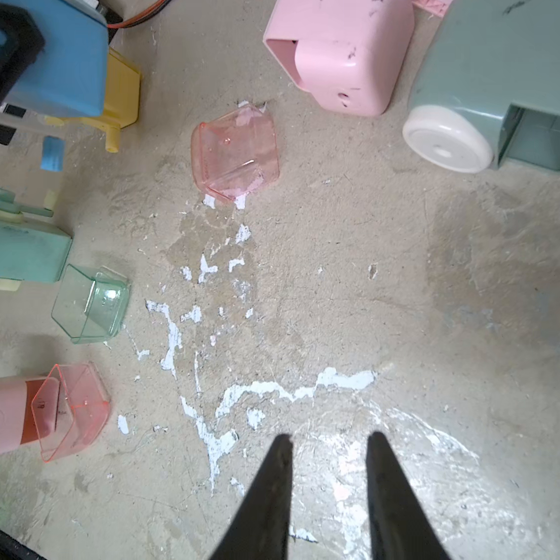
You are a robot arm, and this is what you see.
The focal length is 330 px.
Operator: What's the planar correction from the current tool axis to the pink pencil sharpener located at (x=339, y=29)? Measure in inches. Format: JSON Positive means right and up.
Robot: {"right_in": 0.2, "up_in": 4.5}
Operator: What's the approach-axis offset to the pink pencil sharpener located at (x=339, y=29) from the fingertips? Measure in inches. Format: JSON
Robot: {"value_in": 6.2}
